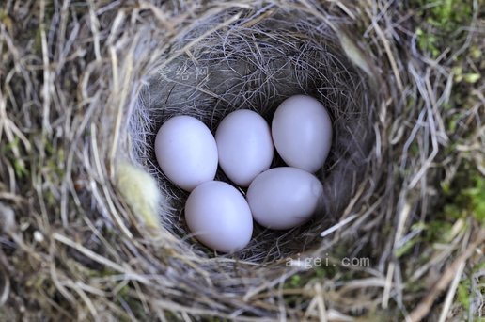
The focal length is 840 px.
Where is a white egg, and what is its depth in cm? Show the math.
Location: (302, 133)
Opposite edges: (295, 95), (309, 171)
Size in the image = √((309 - 295)² + (171 - 95)²) = 77 px
True size ≈ 1.9 cm
Depth = focal length × true size / size in the image = 840 × 1.9 / 77 = 20.7 cm
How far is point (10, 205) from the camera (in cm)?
16.7
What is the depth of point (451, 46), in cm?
17.7
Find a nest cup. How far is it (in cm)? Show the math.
Location: (259, 87)
Opposite edges: (165, 51), (365, 173)
Size in the image = √((365 - 165)² + (173 - 51)²) = 234 px
True size ≈ 5.8 cm
Depth = focal length × true size / size in the image = 840 × 5.8 / 234 = 20.8 cm
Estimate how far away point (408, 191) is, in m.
0.170
